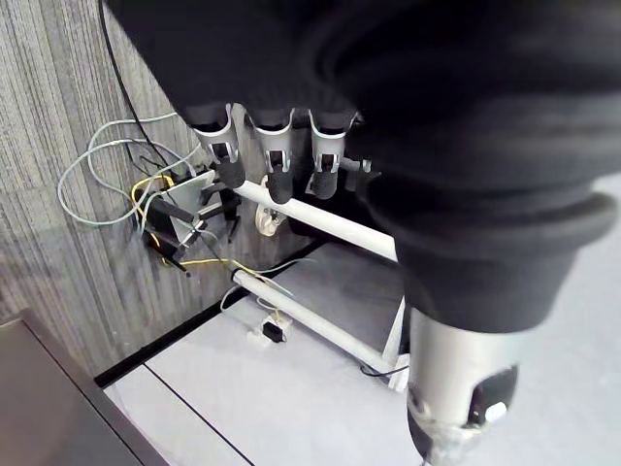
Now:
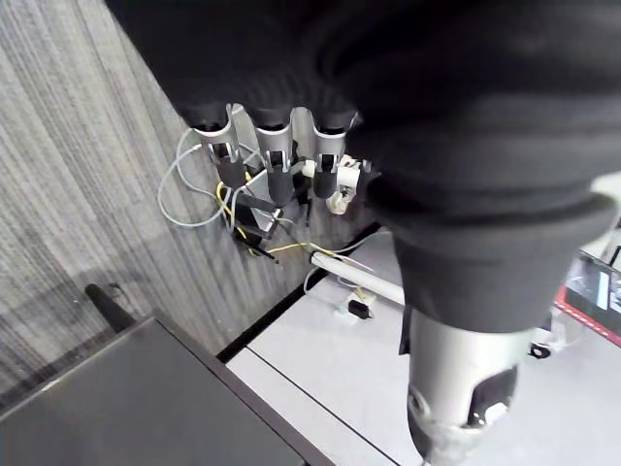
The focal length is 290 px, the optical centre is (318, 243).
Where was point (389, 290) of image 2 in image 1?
[305, 316]
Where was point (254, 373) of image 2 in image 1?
[147, 393]
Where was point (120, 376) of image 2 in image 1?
out of view
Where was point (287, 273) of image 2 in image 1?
[204, 288]
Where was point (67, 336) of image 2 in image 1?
out of view
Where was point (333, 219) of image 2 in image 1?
[261, 240]
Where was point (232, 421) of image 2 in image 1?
[81, 436]
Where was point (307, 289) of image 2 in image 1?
[223, 308]
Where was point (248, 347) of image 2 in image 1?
[146, 364]
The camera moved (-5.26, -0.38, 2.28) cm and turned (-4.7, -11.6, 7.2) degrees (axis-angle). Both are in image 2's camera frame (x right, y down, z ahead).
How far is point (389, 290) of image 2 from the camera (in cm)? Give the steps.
Same point in image 1: (305, 316)
Lens distortion: small
Corrected for the turn = (305, 316) rotated by (4.7, 11.6, -7.2) degrees = (372, 289)
Parallax in x = 372 - 389 = -17 px
Pixels from centre = 372 - 318 = 54 px
Depth = (focal length × move right - pixels from centre × move ahead) / parallax = (290 × (-5.26) - 54 × 2.28) / (-17) = (-1525.4 - 123.12) / (-17) = -1648.52 / (-17) = 97.0 cm
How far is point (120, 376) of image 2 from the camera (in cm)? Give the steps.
Same point in image 1: out of view, so can't triangulate
Depth ≈ 36.7 cm
